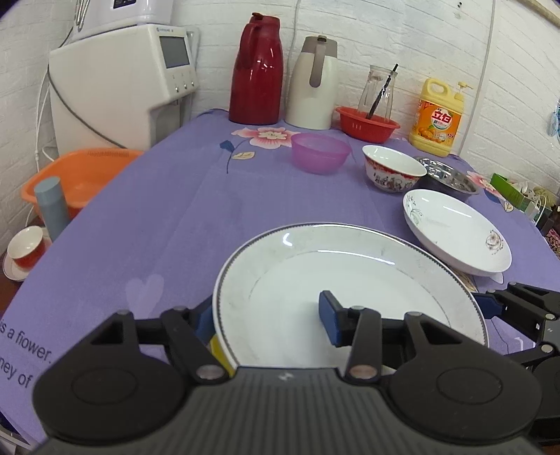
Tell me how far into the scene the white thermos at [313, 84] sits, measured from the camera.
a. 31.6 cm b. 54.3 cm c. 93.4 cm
b.
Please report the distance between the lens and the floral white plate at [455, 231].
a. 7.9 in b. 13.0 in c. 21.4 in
b.
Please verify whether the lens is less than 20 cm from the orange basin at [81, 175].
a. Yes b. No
b.
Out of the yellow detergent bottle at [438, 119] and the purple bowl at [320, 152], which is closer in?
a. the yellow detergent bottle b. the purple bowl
b.
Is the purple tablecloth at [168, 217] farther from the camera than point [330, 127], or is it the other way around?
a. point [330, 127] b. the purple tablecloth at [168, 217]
a.
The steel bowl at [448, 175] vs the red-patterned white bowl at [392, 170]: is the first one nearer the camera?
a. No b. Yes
a.
